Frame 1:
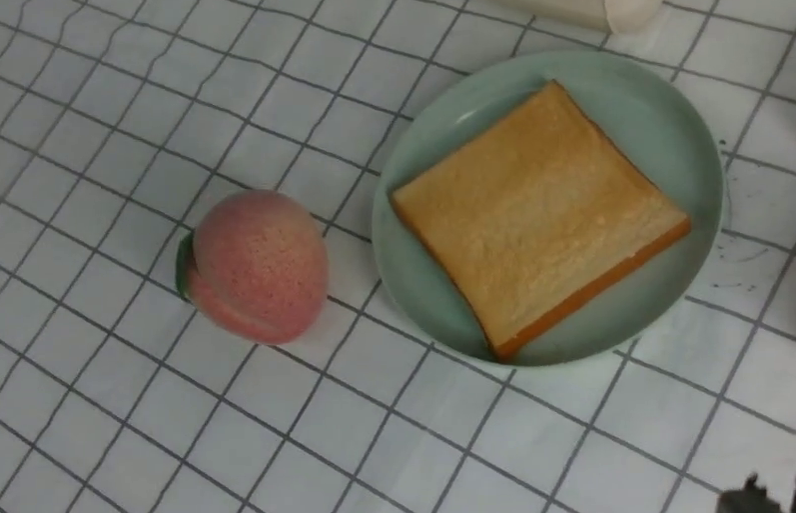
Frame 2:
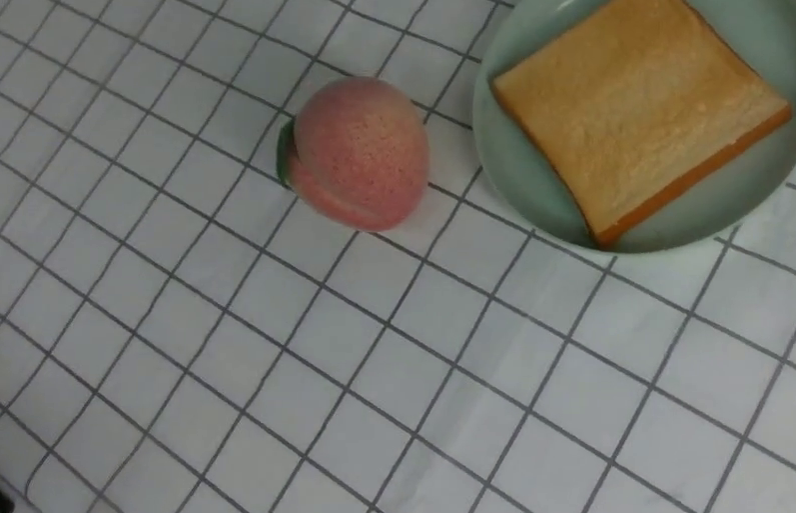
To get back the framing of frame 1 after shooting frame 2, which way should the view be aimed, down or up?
up
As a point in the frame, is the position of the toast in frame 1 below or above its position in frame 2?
below
